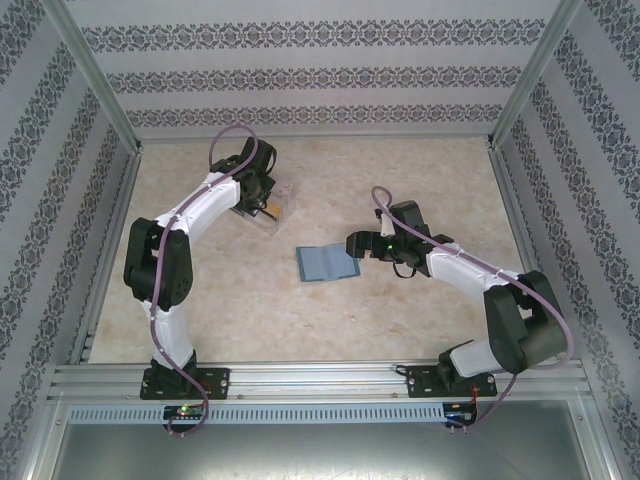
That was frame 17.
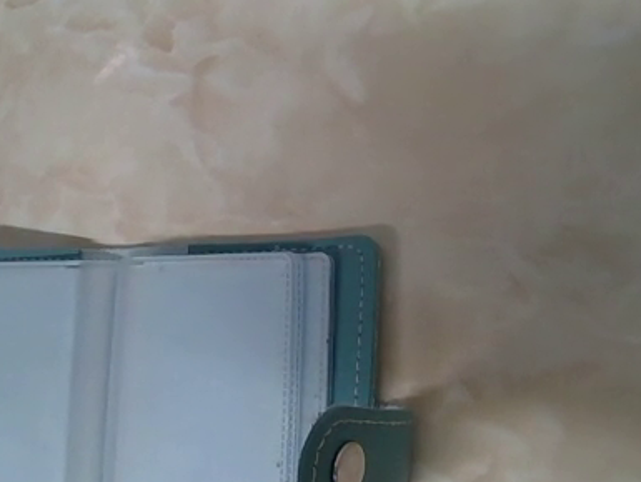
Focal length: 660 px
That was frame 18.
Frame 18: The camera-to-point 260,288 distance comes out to one hundred sixty-eight millimetres.
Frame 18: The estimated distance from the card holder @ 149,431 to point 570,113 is one hundred thirty-three millimetres.
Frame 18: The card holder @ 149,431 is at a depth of one hundred seventy-five millimetres.
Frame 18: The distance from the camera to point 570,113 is one hundred fifty-two millimetres.
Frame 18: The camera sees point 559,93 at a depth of one hundred fifty-three millimetres.
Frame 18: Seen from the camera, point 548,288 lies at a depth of one hundred forty-seven millimetres.
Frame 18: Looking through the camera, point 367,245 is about one hundred sixty-two millimetres away.
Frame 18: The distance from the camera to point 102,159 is two hundred thirteen millimetres.
